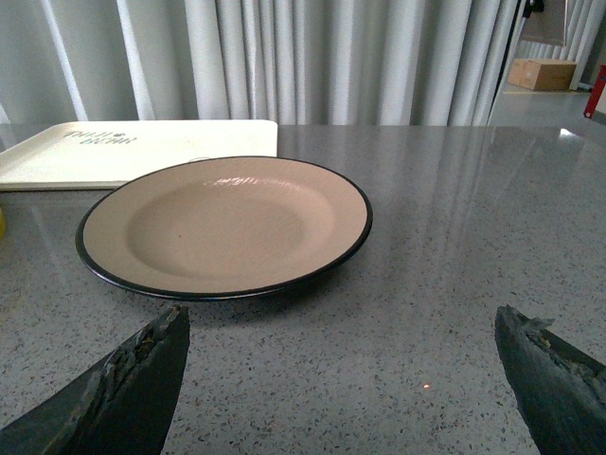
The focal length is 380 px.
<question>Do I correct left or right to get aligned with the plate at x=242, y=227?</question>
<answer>Easy: left.</answer>
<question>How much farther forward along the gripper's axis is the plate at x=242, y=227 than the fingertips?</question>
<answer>That'd be 22.0 cm.</answer>
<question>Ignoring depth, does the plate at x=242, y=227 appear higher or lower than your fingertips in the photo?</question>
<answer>In the photo, the plate at x=242, y=227 appears higher than the fingertips.</answer>
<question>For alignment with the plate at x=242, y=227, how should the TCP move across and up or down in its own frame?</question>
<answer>Go 6.3 cm to the left and 9.6 cm down.</answer>
